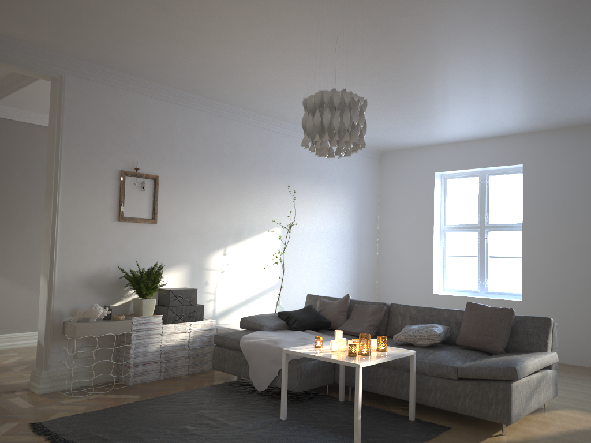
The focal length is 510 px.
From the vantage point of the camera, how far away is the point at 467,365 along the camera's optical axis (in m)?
3.62

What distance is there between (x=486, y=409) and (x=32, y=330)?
519 centimetres

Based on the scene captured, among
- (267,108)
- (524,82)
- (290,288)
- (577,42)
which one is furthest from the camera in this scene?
(290,288)

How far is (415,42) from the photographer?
3.81 m

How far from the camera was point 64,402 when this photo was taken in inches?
154

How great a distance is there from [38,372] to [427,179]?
541cm

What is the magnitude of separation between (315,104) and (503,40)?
1929mm

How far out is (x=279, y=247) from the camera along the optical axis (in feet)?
20.5

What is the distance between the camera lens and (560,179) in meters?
6.13

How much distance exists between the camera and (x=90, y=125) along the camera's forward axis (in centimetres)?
450

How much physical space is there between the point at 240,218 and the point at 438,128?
106 inches

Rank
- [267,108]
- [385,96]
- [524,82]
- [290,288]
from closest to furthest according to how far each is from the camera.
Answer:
[524,82]
[385,96]
[267,108]
[290,288]

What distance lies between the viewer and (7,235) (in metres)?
5.96

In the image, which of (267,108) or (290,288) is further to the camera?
(290,288)

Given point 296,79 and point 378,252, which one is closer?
point 296,79

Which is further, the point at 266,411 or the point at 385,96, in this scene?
the point at 385,96

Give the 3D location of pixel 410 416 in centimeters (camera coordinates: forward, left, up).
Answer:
(373, -84, -136)

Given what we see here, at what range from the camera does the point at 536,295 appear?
20.5 ft

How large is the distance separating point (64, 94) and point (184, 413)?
2799 millimetres

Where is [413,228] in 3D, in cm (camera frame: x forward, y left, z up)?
(742, -171, 1)

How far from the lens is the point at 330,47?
155 inches

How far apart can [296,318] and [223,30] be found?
2694 millimetres

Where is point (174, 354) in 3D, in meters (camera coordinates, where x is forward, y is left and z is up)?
(4.82, 1.14, -1.18)
